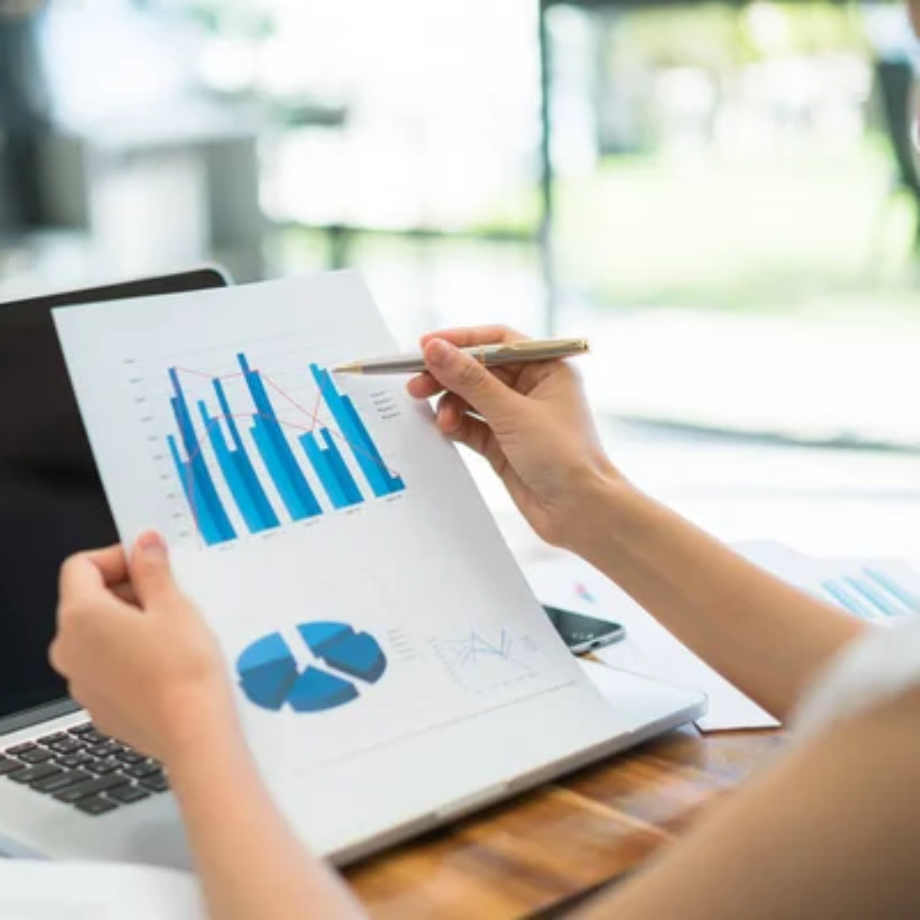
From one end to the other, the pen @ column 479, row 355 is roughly 0.5 ft.
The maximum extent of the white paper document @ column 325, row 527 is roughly 1.0 ft.
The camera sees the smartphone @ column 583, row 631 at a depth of 4.8 ft.
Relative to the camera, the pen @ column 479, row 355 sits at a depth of 4.5 ft.
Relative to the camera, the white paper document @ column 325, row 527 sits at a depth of 4.3 ft.
